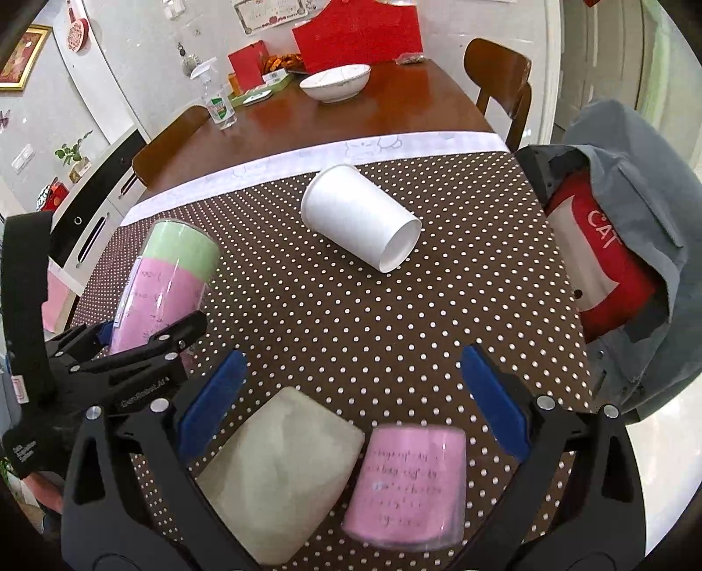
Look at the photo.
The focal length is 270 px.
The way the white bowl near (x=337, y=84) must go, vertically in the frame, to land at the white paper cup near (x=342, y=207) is down.
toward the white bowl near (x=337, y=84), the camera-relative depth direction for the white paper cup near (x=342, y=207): farther
